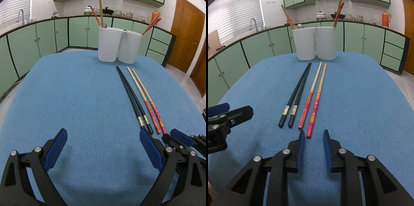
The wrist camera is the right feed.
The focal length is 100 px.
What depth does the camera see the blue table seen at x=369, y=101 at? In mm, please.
Estimated at 159 mm.
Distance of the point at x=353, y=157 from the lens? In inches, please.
The camera is 2.5 in from the point at x=353, y=157.
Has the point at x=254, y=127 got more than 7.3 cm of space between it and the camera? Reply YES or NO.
YES.
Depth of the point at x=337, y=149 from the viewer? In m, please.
The camera is 0.081 m from the point at x=337, y=149.
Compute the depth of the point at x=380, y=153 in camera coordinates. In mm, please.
It's about 91 mm away.
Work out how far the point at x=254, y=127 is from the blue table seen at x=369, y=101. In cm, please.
Somewhere around 21.3 cm.
